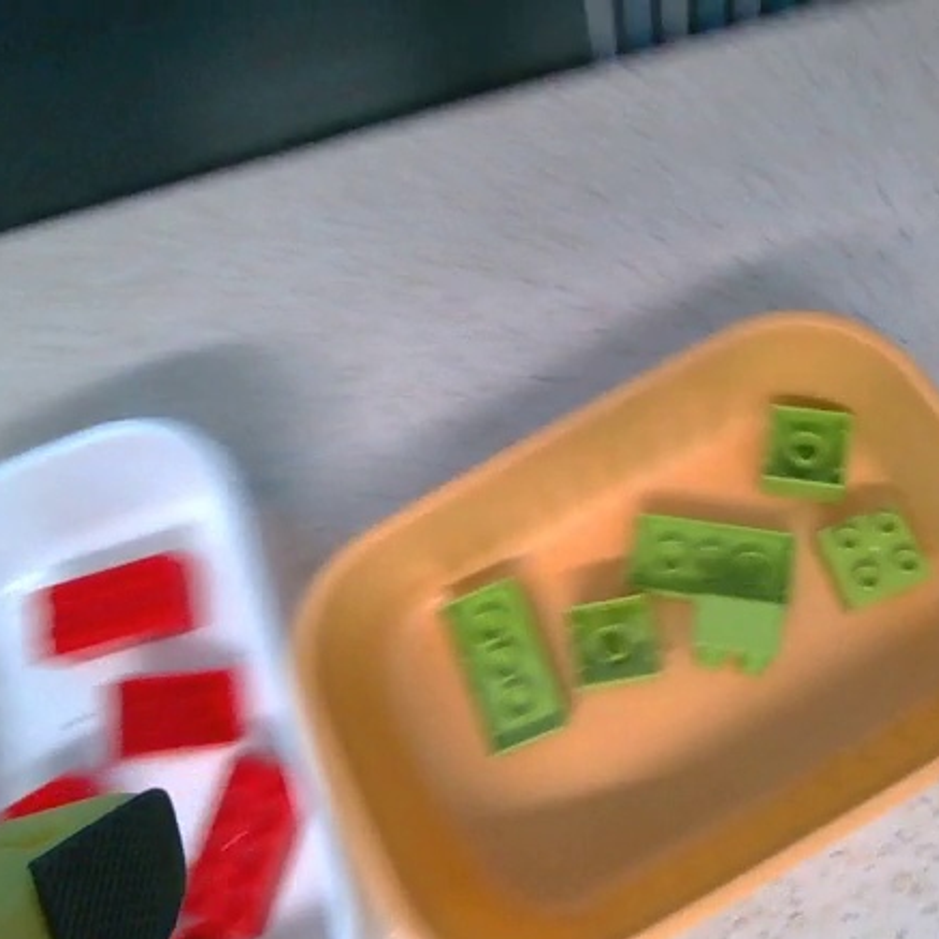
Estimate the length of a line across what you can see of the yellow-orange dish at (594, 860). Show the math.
Real size ≈ 16.4 cm
Edge pixels: (546, 427), (794, 859)
Apparent size = √((794 − 546)² + (859 − 427)²) = 498 px
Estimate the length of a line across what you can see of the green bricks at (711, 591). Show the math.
Real size ≈ 6.1 cm
Edge pixels: (631, 579), (788, 604)
Apparent size = √((788 − 631)² + (604 − 579)²) = 159 px
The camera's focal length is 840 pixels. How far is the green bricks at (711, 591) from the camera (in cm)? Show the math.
Depth = focal length × real size ÷ apparent size = 840 × 6.1 ÷ 159 = 32.2 cm
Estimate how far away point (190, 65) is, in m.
0.376
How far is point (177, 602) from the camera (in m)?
0.351
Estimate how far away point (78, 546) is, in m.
0.368
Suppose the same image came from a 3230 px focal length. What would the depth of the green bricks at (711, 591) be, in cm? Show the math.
Depth = focal length × real size ÷ apparent size = 3230 × 6.1 ÷ 159 = 123.9 cm
